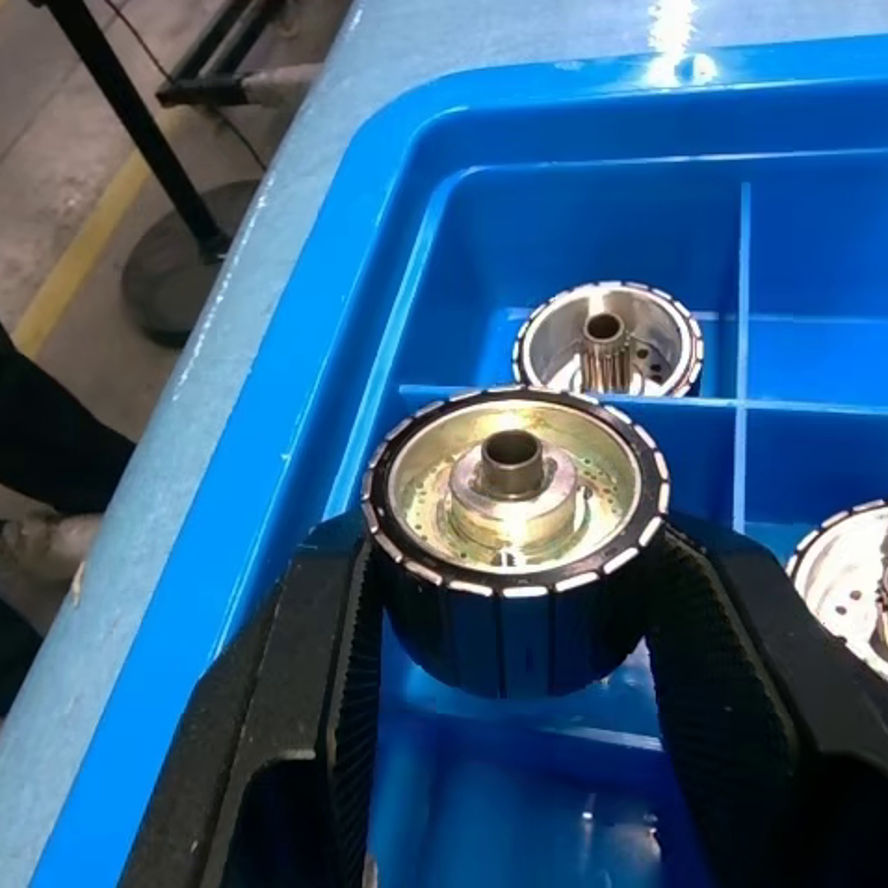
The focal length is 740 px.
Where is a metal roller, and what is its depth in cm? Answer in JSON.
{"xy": [517, 500], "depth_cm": 8.3}
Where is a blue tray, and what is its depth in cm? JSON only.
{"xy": [827, 195], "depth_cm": 14.5}
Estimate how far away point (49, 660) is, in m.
0.170
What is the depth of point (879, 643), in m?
0.119
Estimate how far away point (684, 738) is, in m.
0.081
